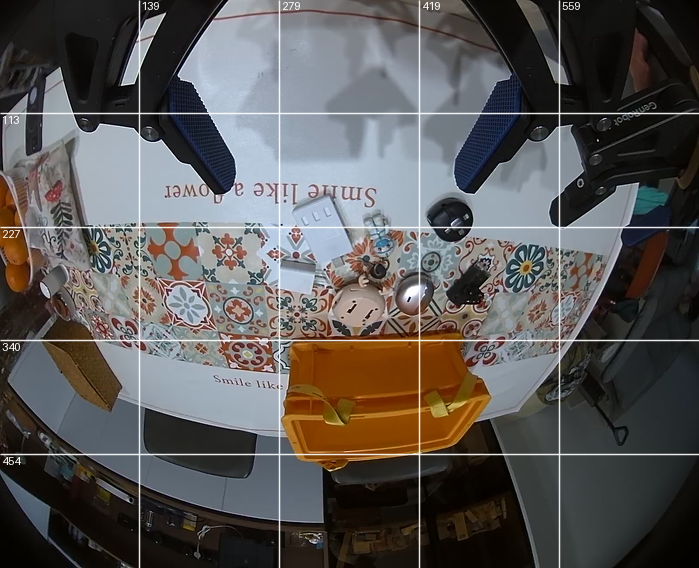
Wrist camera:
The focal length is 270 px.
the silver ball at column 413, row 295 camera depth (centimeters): 35.5
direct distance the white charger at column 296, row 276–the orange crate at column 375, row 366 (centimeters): 17.8
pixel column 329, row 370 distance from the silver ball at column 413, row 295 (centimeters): 16.3
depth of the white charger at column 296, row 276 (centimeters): 33.7
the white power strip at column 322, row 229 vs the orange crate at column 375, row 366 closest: white power strip
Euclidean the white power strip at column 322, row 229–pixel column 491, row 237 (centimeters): 24.2
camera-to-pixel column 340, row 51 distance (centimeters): 22.5
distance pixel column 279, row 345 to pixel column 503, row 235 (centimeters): 39.7
